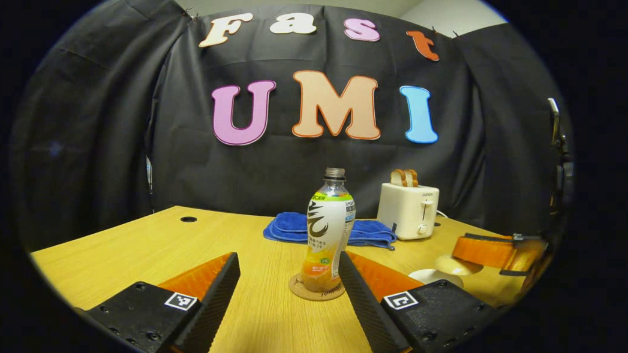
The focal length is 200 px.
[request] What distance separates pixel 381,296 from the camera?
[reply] 0.080m
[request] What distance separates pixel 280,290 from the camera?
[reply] 0.232m
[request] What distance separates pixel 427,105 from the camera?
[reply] 0.693m
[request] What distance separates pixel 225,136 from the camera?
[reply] 0.689m
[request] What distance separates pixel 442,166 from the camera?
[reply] 0.686m
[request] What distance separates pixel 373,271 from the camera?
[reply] 0.113m
